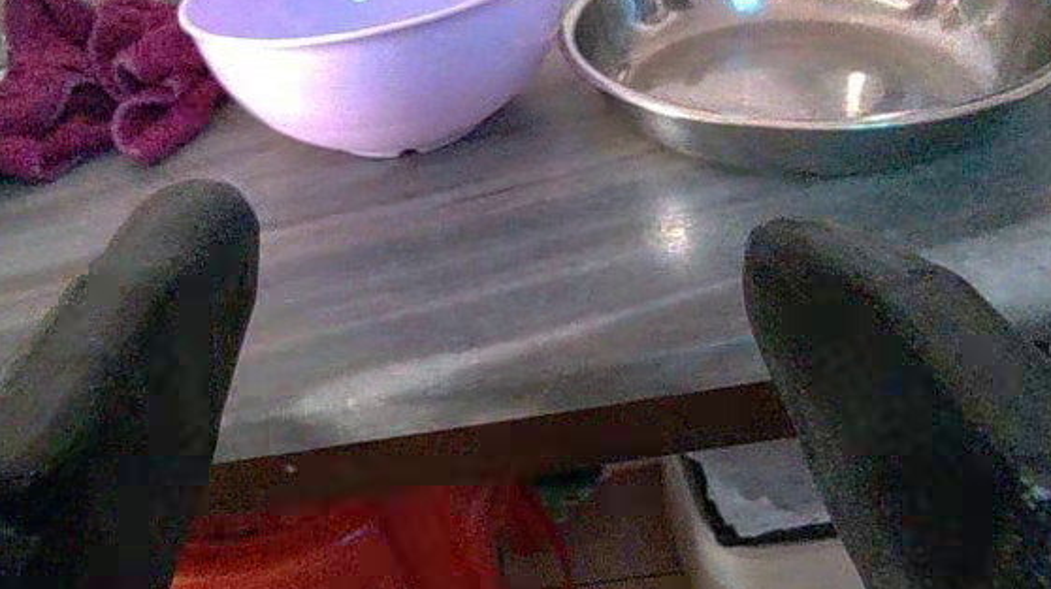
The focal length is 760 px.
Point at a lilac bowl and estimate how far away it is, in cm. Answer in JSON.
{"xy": [371, 34], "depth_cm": 21.3}
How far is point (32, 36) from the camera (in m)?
0.346
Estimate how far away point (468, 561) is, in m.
0.501
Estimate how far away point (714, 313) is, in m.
0.189
